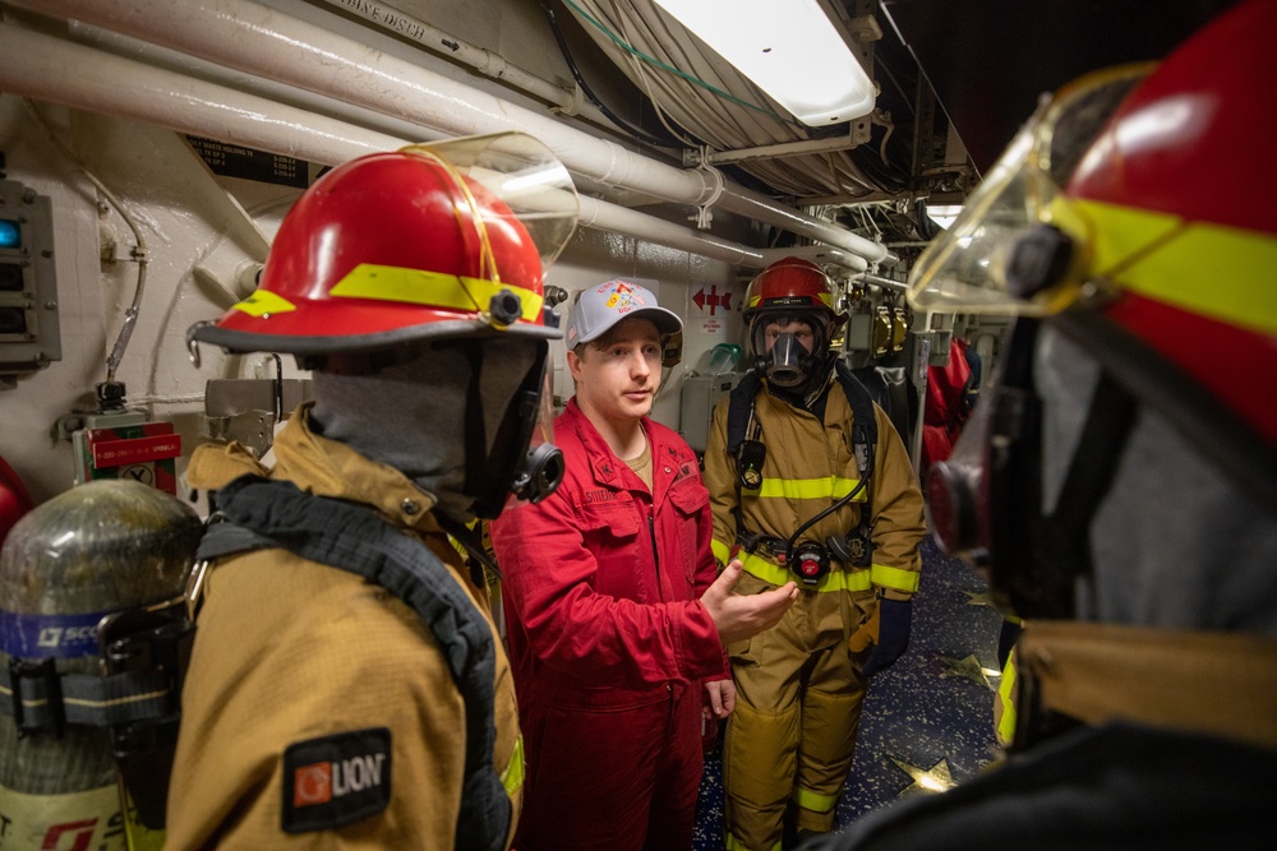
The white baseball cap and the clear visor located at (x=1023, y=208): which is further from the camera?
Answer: white baseball cap
